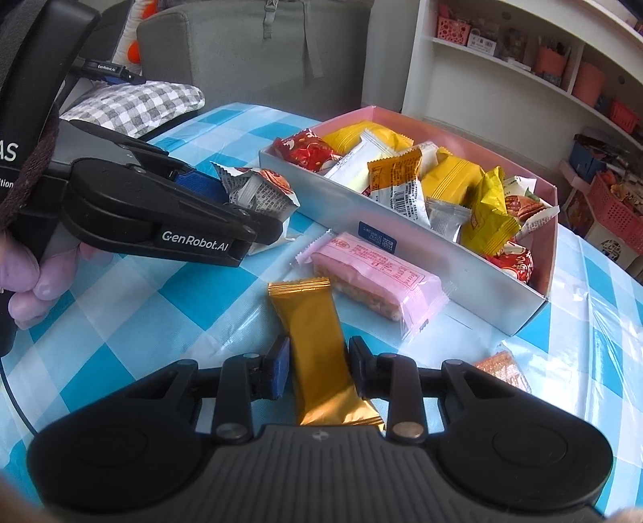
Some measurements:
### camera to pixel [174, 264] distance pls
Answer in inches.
8.5

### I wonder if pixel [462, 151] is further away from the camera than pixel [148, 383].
yep

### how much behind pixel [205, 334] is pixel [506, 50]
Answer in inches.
17.7

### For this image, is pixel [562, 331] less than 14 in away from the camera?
yep

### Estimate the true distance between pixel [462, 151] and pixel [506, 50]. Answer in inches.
32.0

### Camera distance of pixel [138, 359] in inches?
6.5

